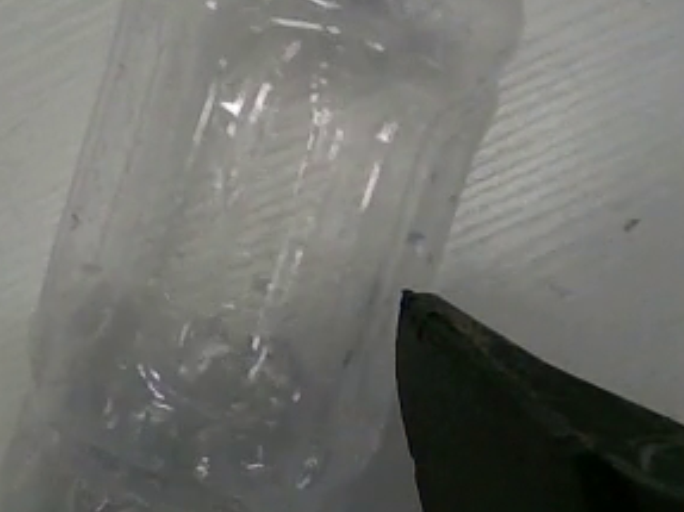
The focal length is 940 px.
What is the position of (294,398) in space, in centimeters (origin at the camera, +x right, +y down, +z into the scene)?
(-1.1, 3.0, 20.1)

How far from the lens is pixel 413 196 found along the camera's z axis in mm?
200

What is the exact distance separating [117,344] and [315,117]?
2.57 inches

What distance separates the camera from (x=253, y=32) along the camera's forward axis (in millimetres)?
202

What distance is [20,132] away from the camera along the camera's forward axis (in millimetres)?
203

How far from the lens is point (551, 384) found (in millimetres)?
108

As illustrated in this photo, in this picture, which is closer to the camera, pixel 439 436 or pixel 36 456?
pixel 439 436

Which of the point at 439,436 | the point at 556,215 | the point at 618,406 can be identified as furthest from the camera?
the point at 556,215

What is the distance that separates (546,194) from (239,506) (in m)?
0.091

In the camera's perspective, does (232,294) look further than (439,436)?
Yes

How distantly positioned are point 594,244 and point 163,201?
3.50 inches

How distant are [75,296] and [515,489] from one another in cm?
12.6

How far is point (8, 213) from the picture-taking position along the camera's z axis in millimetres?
203

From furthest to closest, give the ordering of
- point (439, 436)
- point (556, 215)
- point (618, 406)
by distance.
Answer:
point (556, 215) > point (439, 436) > point (618, 406)

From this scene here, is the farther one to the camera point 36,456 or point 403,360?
point 36,456

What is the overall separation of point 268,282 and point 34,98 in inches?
2.65

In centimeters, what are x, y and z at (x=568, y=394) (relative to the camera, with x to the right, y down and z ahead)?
(2.3, 1.4, 10.6)

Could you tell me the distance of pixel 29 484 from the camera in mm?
202

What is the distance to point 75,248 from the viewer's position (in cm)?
20.3

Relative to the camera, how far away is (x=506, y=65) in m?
0.200

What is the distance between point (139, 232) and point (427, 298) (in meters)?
0.082

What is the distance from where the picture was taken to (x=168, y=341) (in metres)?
0.202

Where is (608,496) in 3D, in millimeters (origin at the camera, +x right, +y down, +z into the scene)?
(22, 20, 84)
